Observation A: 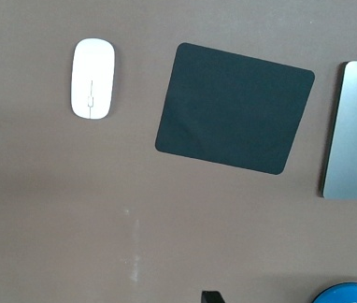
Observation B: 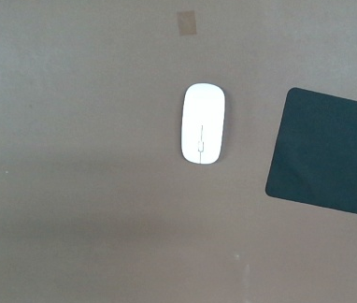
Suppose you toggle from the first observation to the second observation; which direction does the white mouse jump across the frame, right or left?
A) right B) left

A

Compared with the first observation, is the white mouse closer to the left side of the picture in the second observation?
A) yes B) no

B

